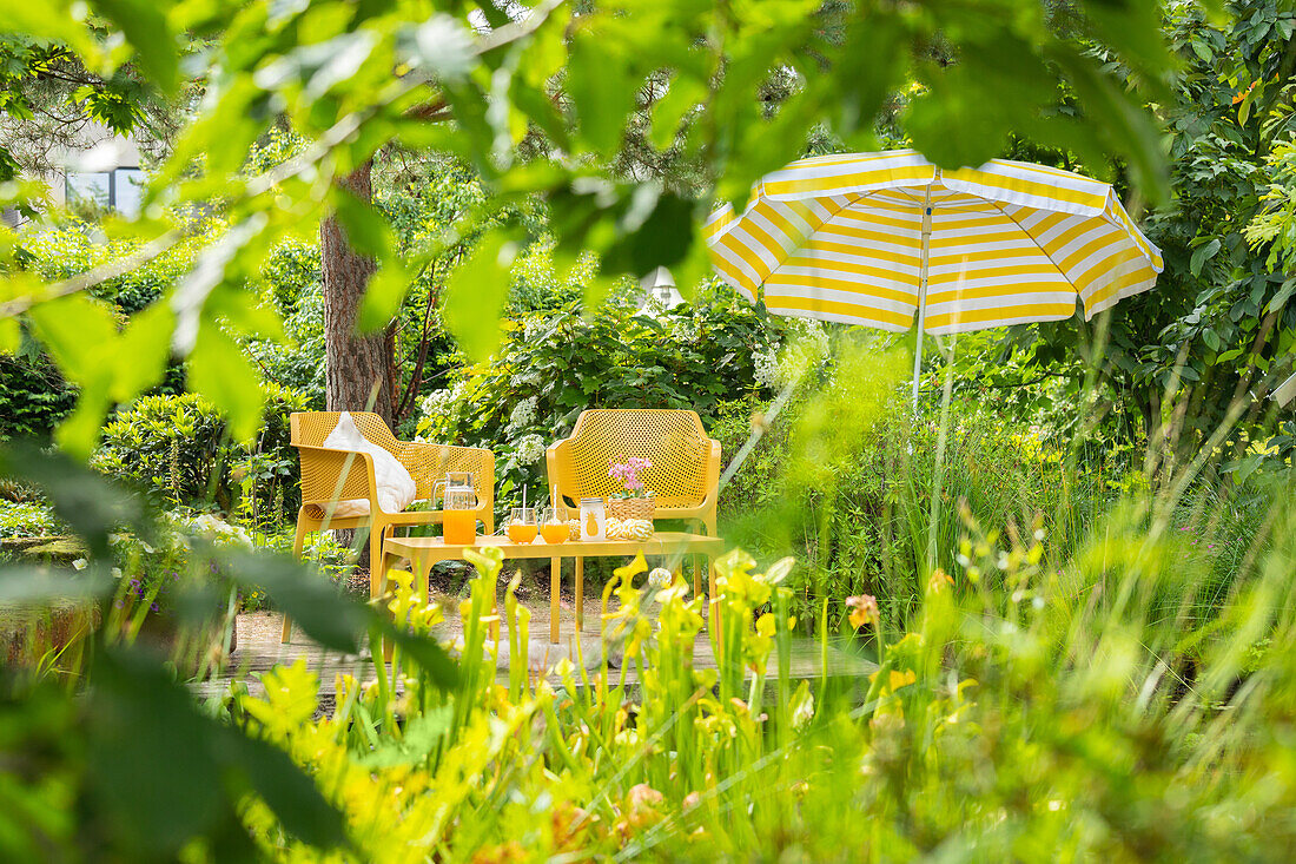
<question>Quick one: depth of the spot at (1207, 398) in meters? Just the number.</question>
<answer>5.30</answer>
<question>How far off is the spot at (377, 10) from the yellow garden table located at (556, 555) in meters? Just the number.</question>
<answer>2.72</answer>
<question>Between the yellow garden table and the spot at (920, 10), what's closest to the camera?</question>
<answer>spot at (920, 10)</answer>
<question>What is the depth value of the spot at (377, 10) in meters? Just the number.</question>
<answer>1.91</answer>
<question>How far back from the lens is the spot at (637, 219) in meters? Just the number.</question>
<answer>1.89</answer>
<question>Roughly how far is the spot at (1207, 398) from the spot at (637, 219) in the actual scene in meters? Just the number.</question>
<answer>4.07</answer>
